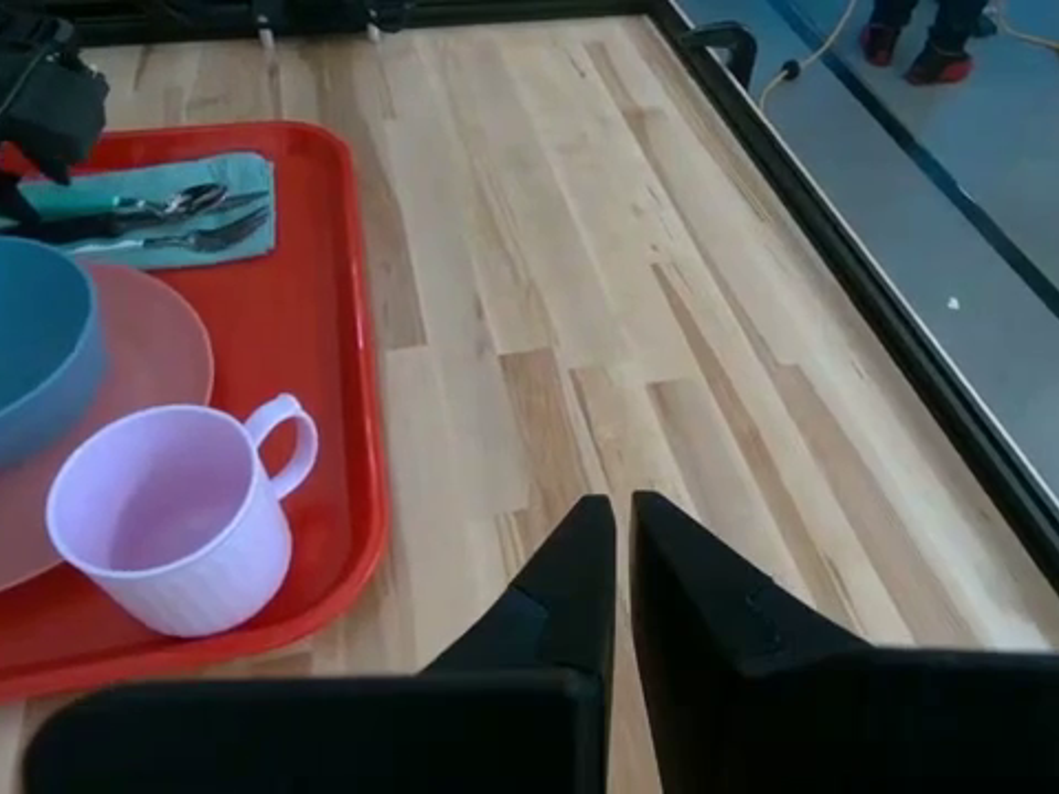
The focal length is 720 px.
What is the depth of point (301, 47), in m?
0.72
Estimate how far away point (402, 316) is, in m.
0.50
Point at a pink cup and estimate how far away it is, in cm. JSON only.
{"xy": [168, 526], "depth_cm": 36.4}
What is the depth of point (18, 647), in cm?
34.3
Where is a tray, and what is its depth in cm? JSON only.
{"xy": [36, 640], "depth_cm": 34.6}
